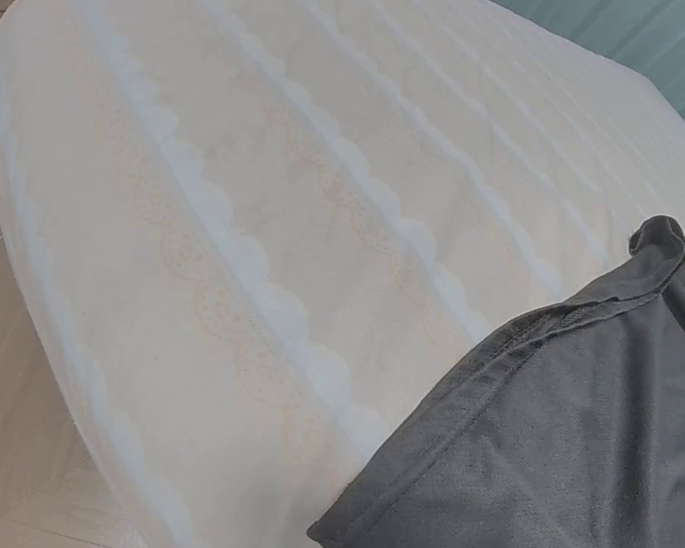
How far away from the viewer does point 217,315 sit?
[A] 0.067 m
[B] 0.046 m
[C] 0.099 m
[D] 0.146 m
D
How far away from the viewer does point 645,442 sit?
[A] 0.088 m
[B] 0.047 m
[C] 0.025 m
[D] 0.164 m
D
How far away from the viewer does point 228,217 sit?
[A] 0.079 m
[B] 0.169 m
B
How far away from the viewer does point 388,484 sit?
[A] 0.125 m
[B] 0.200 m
A
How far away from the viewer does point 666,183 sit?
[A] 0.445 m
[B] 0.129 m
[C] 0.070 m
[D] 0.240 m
A
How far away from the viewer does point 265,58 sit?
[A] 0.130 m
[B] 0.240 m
B
